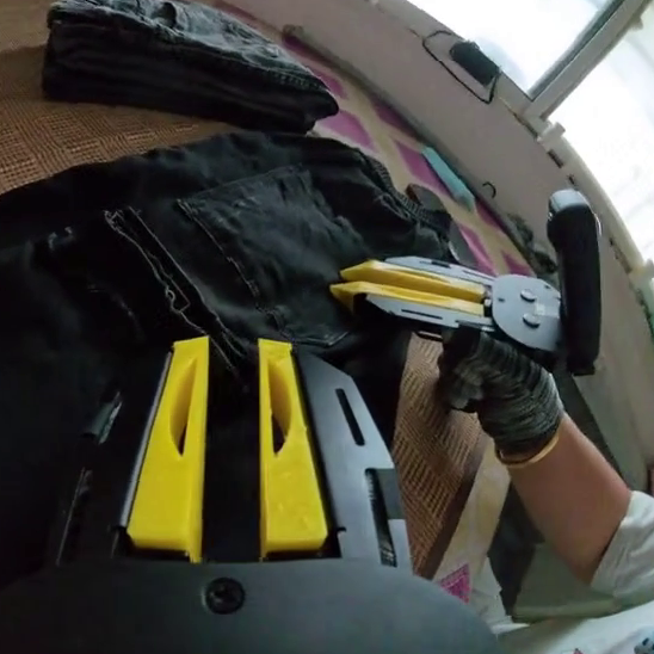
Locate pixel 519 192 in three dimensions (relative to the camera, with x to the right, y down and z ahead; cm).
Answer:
(63.9, -41.7, 97.6)

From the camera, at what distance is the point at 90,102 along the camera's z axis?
284 mm

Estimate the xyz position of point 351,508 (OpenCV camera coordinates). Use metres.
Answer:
(0.007, 0.039, 0.068)

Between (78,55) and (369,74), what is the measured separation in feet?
3.406

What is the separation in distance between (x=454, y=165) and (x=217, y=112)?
2.816 feet

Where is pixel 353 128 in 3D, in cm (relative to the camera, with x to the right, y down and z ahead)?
(8.0, -43.5, 68.7)

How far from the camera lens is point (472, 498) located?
1.032 ft

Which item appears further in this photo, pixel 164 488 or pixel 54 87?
pixel 54 87

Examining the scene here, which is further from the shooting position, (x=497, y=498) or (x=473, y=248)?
(x=473, y=248)

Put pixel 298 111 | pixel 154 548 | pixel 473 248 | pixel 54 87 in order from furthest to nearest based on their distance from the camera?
1. pixel 473 248
2. pixel 298 111
3. pixel 54 87
4. pixel 154 548

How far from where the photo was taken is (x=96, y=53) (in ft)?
0.819

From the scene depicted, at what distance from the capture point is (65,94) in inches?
10.30

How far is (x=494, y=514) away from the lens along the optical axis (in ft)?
1.075

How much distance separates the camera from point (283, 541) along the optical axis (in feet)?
0.195

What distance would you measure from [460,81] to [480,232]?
1.775ft

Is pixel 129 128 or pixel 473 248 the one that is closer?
pixel 129 128

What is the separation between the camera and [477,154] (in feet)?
3.241

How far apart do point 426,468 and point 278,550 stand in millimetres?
268

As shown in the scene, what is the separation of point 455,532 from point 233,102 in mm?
561

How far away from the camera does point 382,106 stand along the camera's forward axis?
98.6cm

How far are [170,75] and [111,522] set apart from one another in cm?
46.4

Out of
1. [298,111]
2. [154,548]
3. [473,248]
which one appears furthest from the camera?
[473,248]

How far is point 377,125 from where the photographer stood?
805 millimetres
